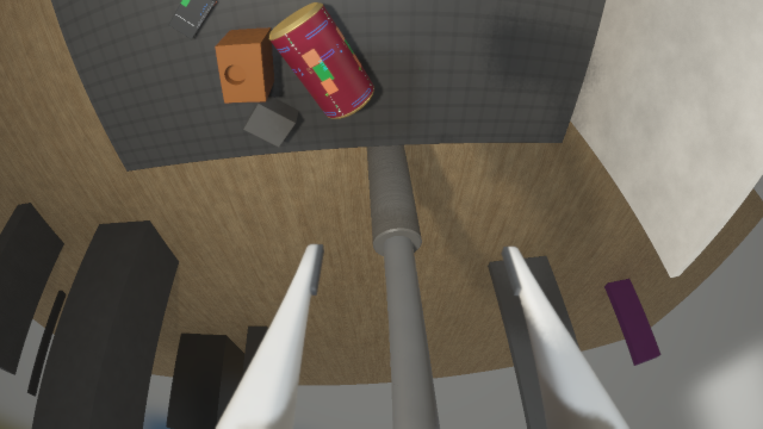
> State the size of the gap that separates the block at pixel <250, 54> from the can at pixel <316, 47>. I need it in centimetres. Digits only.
0.6
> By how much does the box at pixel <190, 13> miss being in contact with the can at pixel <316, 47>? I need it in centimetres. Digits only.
7.8
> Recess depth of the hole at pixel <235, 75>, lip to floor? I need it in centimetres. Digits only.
1.0
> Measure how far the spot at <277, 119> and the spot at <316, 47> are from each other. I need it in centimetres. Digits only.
12.4
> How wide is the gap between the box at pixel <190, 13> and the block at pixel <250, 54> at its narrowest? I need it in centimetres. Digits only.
3.3
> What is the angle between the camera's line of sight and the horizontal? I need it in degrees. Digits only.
42
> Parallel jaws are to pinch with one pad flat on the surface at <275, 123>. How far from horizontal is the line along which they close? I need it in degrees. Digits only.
90
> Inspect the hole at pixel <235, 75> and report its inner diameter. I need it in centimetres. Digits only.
2.5
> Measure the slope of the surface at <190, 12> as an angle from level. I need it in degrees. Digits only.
0
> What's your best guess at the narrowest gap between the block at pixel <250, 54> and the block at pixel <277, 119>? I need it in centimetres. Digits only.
1.5
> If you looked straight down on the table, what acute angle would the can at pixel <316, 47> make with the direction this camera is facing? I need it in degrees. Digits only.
23
